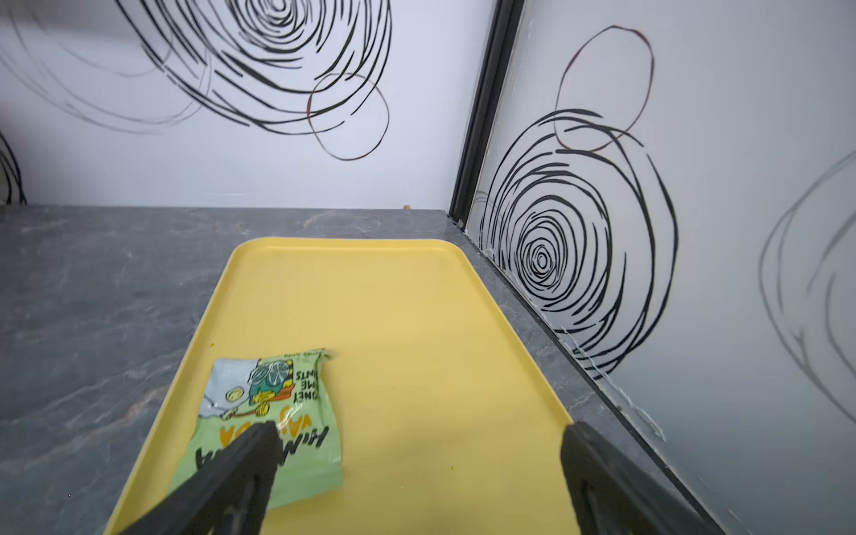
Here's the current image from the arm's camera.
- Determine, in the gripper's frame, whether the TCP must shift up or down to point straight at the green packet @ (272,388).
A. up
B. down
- B. down
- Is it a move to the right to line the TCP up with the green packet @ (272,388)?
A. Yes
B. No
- B. No
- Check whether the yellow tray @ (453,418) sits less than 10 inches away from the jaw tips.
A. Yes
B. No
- A. Yes
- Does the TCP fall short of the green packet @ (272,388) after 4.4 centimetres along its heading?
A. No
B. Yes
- B. Yes
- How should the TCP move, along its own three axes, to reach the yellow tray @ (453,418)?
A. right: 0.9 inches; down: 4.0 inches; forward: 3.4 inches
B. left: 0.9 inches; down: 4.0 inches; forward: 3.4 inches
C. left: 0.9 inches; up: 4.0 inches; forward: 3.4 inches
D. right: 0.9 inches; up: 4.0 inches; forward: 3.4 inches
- A. right: 0.9 inches; down: 4.0 inches; forward: 3.4 inches
